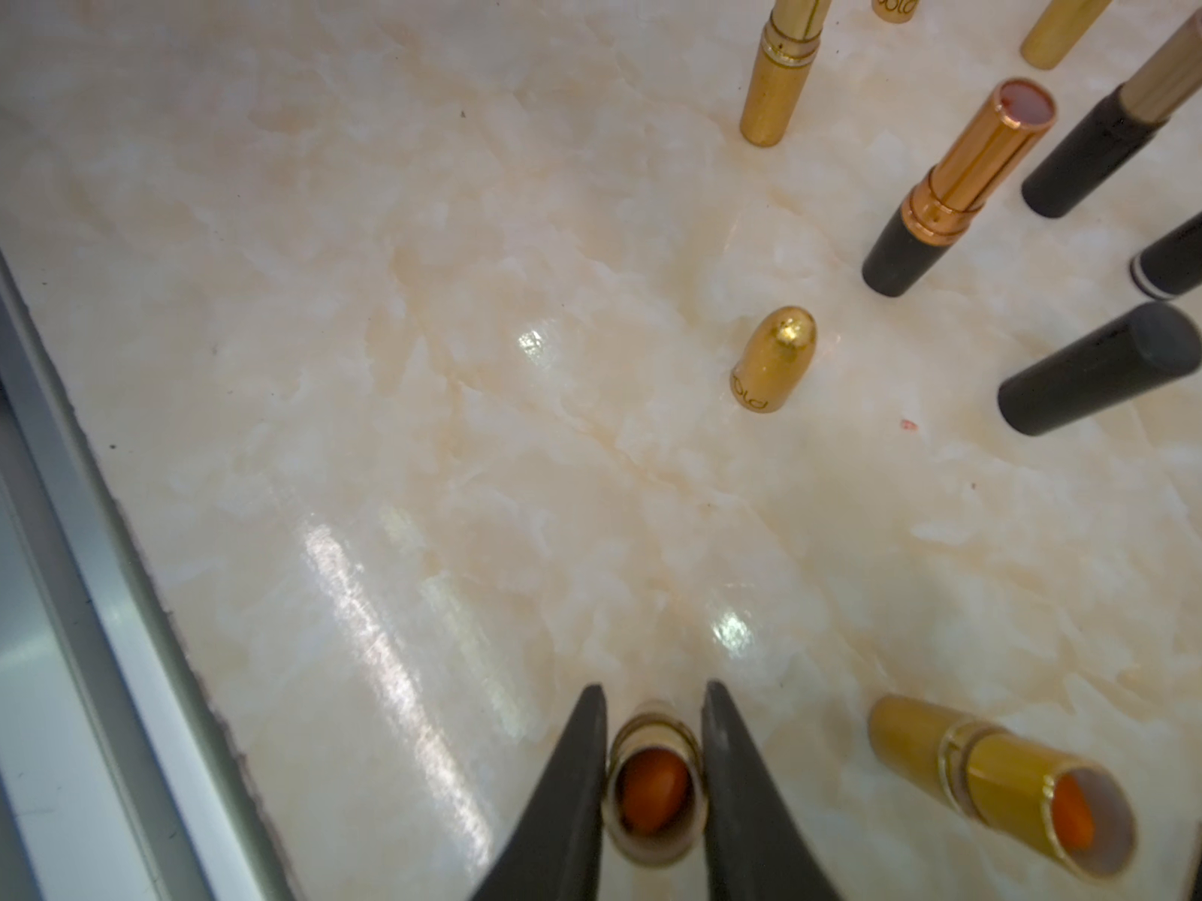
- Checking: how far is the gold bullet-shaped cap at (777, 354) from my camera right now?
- 5.3 inches
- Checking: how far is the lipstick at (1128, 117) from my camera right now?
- 6.4 inches
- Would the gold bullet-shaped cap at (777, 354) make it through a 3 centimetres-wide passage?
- Yes
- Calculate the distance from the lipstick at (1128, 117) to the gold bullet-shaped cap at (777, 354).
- 5.6 inches
